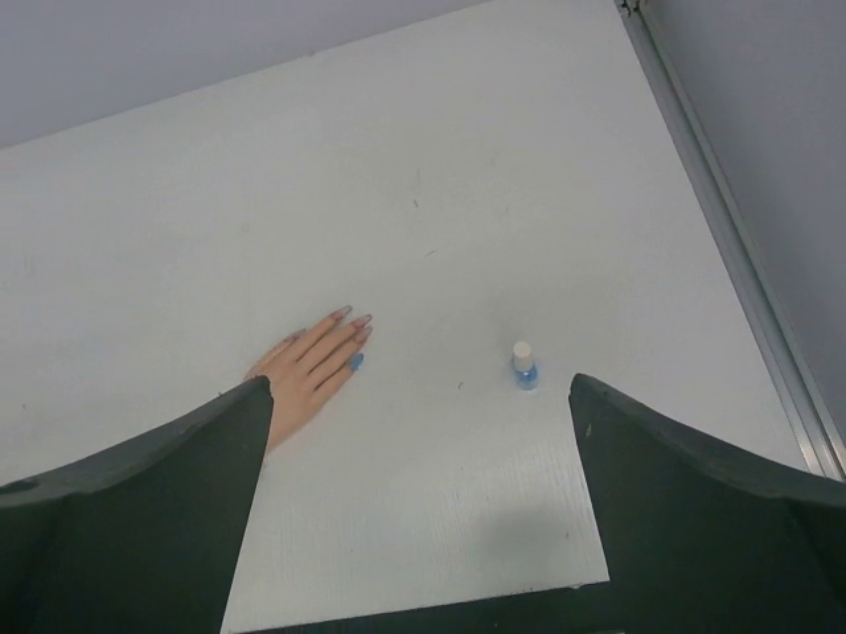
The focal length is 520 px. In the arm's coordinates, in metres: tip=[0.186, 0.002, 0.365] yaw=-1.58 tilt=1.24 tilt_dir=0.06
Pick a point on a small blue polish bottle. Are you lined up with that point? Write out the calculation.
Small blue polish bottle: at (524, 366)
Going straight down, the gripper lands at: (499, 473)
Gap right in the picture ≈ 0.029 m
Gap up in the picture ≈ 0.088 m
Picture right, in the arm's axes = (cos(yaw), sin(yaw)) = (cos(-1.58), sin(-1.58)) = (-0.009, -1.000)
Picture up, in the arm's axes = (-sin(yaw), cos(yaw)) = (1.000, -0.009)
Move = gap right × picture right + gap up × picture up = 0.029 × (-0.009, -1.000) + 0.088 × (1.000, -0.009) = (0.088, -0.030) m
Goal = tip + move = (0.186, 0.002) + (0.088, -0.030) = (0.274, -0.028) m
Distance to move = √(0.088² + (-0.030)²) = 0.093 m
Lined up (within 0.02 m)? 0.093 ≥ 0.02, so no
